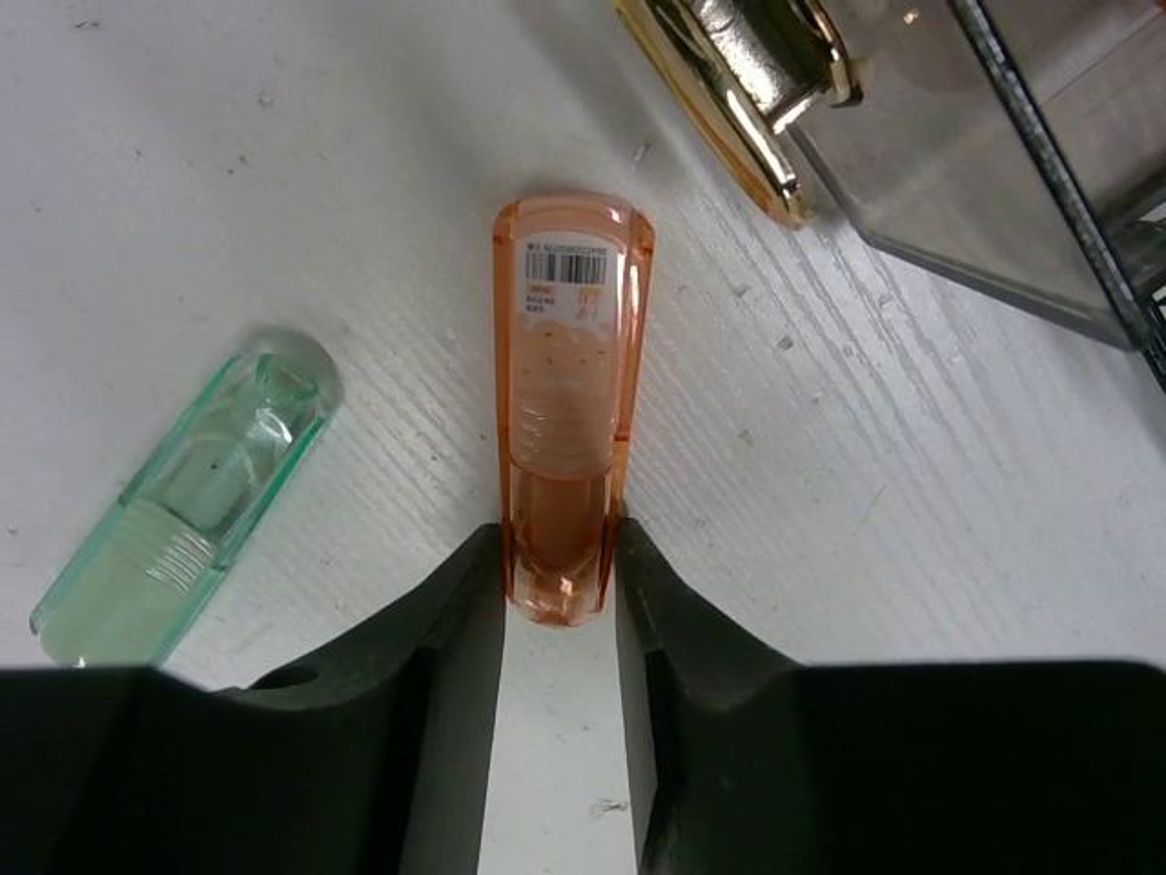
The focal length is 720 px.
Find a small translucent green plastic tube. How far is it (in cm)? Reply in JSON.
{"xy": [132, 591], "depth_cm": 13.9}
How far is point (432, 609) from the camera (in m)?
0.096
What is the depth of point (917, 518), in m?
0.150
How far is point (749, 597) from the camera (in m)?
0.157
